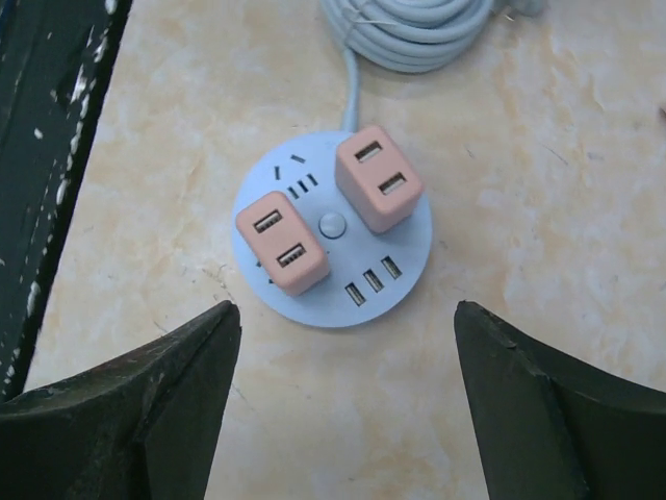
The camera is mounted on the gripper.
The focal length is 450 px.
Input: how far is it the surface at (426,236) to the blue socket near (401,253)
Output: about 1.7 centimeters
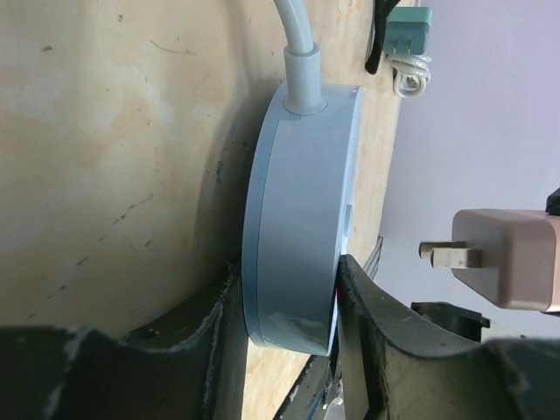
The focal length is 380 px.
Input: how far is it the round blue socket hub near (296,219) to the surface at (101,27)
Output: about 6.5 centimeters
